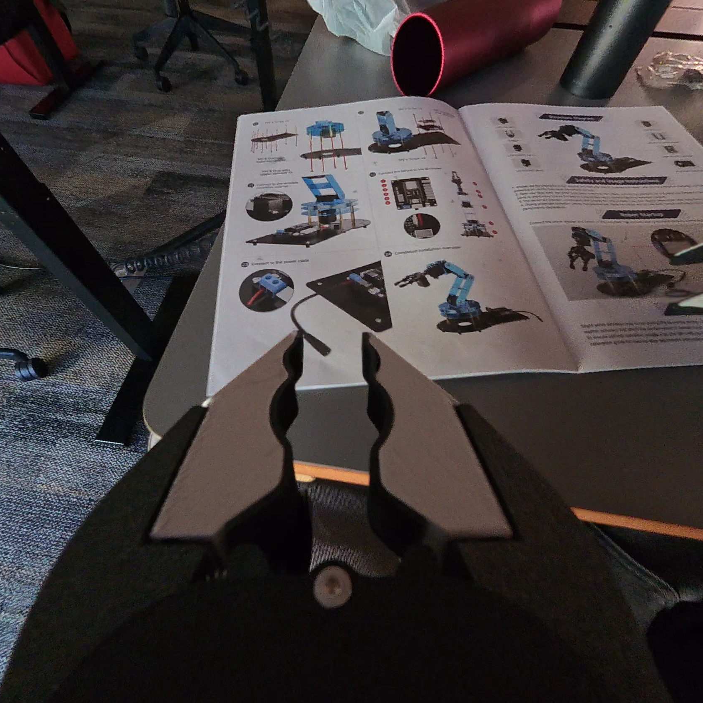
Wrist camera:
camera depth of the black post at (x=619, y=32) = 32.8 cm.
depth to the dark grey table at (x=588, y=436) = 17.8 cm.
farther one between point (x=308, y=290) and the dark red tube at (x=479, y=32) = The dark red tube at (x=479, y=32).
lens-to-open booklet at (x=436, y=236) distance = 24.2 cm.
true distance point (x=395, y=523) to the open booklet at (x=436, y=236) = 21.2 cm.
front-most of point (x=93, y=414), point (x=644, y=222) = Point (x=644, y=222).
